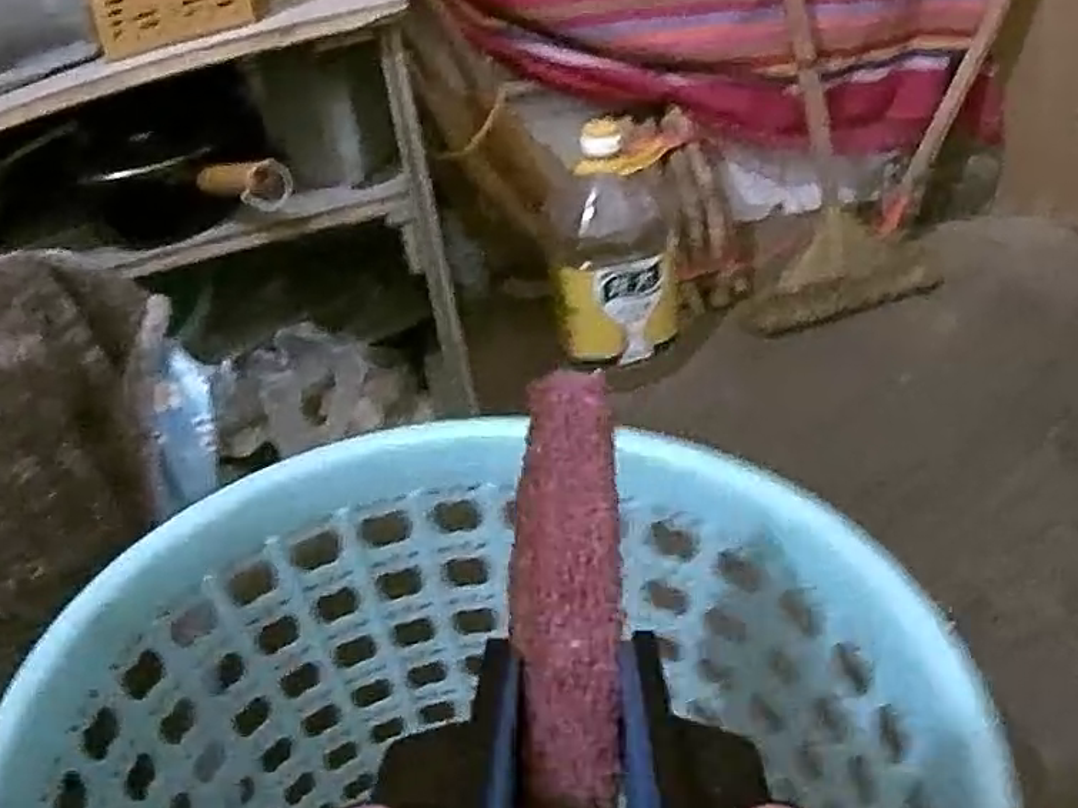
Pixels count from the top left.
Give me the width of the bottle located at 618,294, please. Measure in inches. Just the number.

5.2

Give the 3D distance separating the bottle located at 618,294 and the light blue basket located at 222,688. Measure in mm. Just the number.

840

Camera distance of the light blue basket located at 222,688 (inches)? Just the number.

10.2

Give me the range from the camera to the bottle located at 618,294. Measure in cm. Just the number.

104.3

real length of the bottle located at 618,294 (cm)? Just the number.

30.4

